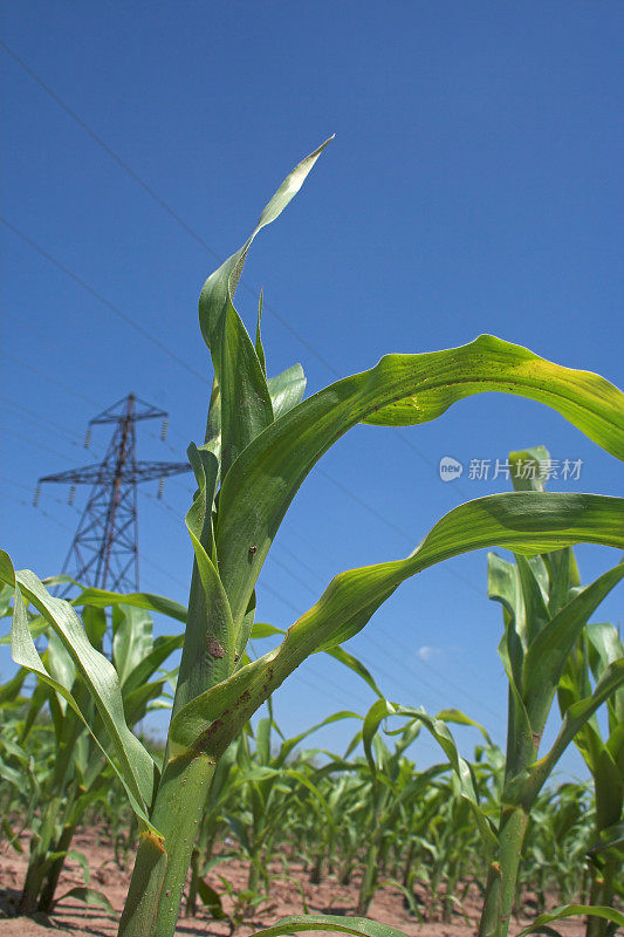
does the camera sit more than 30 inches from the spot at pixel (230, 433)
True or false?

false

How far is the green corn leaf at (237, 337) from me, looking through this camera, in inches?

20.9

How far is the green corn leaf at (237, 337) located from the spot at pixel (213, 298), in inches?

1.2

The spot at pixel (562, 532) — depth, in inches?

19.5

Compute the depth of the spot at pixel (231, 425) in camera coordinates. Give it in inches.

21.5

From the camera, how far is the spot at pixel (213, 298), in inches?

21.2

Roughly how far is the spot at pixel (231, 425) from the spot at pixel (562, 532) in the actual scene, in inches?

8.4

